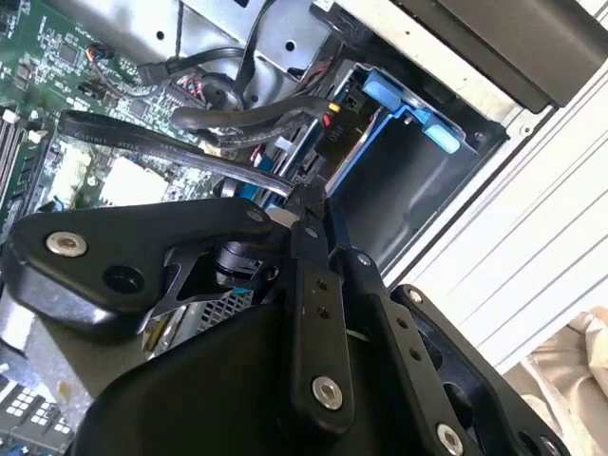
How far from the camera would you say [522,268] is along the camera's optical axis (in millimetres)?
373

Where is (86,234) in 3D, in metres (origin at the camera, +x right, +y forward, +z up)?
(-0.043, 0.074, -0.001)

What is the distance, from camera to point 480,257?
369 millimetres

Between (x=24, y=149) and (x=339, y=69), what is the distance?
249 mm

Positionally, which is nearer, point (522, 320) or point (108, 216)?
point (108, 216)

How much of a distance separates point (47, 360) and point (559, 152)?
0.378m

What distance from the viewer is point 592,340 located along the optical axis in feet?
2.198

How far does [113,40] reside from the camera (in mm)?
280

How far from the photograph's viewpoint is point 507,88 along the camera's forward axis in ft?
0.460

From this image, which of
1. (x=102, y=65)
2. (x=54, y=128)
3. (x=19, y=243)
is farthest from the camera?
(x=54, y=128)

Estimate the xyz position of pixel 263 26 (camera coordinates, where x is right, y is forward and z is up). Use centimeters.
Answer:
(-2.0, 19.4, 10.4)

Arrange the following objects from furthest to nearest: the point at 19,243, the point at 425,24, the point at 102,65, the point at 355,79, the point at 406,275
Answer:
the point at 102,65, the point at 406,275, the point at 355,79, the point at 425,24, the point at 19,243

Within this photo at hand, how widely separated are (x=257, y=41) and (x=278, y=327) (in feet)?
0.548

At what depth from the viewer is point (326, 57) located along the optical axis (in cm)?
20.3

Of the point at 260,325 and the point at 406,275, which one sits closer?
the point at 260,325

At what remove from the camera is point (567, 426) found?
0.597 meters

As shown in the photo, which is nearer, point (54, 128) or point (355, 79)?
point (355, 79)

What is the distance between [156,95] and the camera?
285 millimetres

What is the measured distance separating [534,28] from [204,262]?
0.137m

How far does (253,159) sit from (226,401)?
181 mm

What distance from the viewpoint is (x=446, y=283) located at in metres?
0.383

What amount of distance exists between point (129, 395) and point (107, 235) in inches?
1.35

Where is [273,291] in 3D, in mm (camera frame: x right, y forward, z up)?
(-8, 101, -17)
